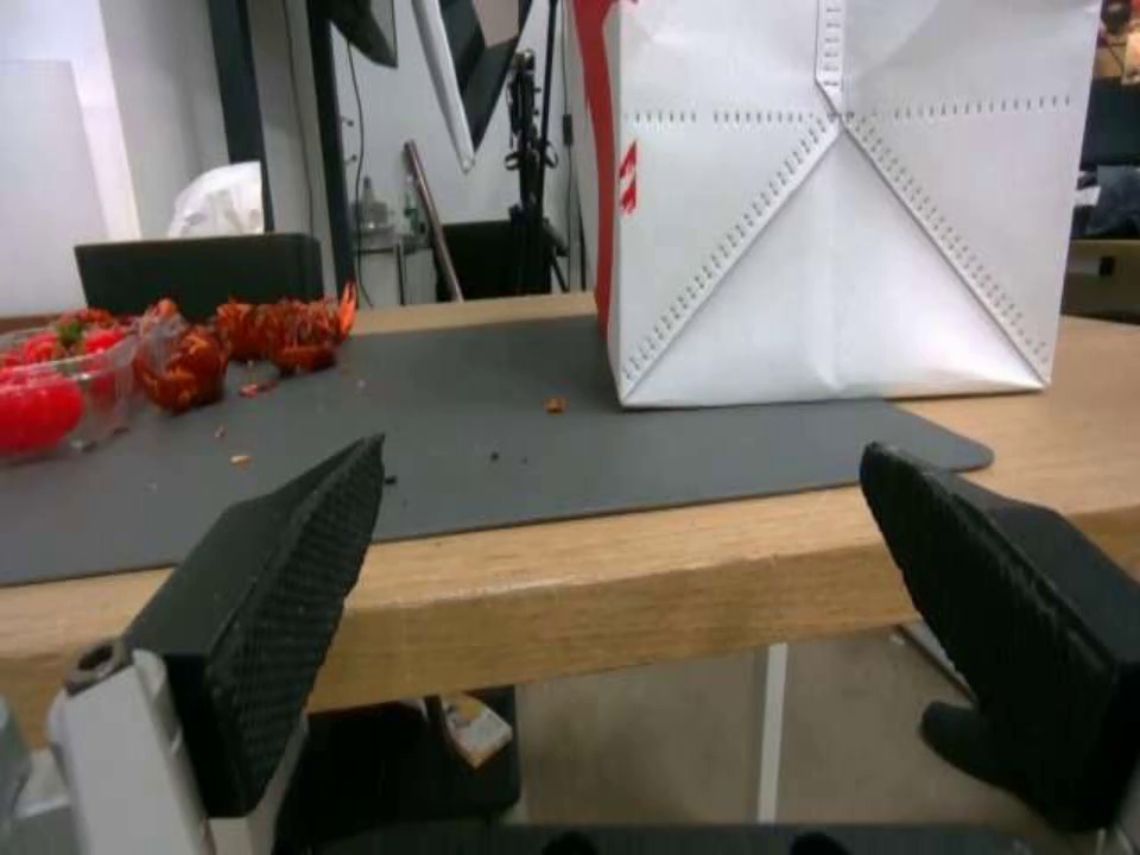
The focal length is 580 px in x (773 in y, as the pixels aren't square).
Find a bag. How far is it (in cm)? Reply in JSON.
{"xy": [831, 202], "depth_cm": 25.4}
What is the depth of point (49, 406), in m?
0.252
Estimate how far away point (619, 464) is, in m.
0.216
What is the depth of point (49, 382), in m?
0.250
